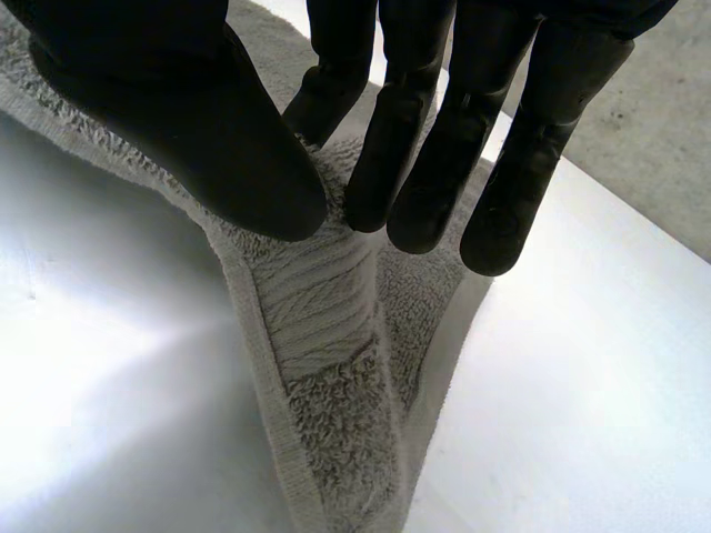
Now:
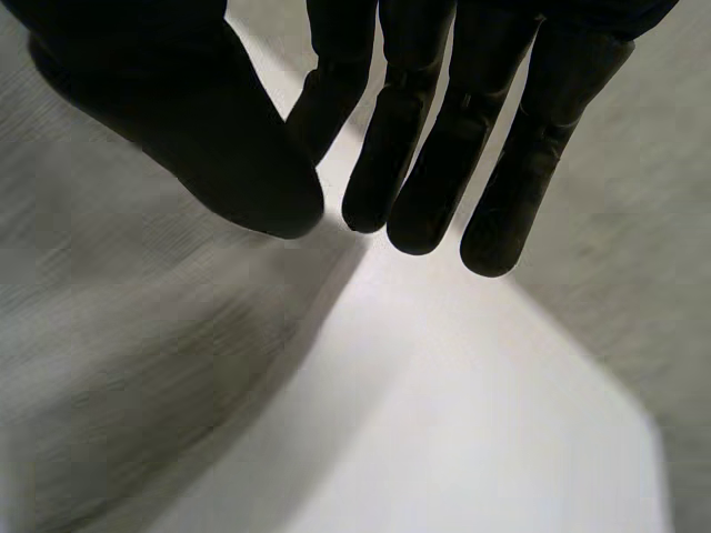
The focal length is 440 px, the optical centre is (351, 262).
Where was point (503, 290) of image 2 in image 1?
[670, 261]
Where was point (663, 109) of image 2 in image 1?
out of view
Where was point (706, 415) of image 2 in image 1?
out of view
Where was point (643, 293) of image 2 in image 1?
out of view
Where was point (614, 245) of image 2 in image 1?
out of view
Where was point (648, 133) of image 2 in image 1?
out of view
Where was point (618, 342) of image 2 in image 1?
out of view
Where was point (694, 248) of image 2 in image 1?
out of view
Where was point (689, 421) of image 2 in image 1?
out of view
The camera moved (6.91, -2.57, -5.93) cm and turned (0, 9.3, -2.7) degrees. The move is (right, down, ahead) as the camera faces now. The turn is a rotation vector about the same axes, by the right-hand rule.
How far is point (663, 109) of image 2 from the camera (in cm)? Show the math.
In image 1: out of view, so can't triangulate
Estimated depth ≈ 52.3 cm
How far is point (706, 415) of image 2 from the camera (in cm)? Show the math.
In image 1: out of view, so can't triangulate
Estimated depth ≈ 58.8 cm
